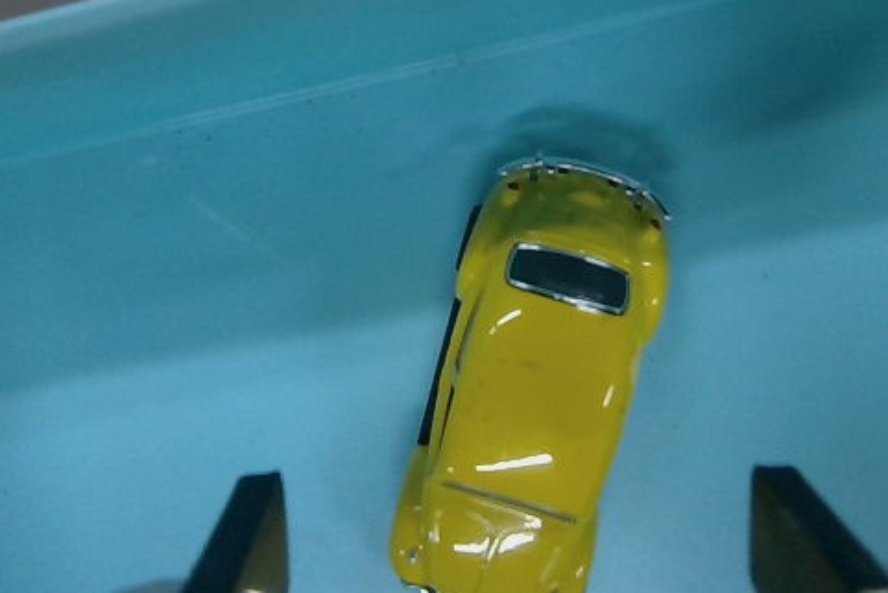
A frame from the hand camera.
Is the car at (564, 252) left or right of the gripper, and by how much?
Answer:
right by 1.2 cm
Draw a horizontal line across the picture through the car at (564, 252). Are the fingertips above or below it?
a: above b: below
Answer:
b
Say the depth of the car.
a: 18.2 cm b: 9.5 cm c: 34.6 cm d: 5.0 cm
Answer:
a
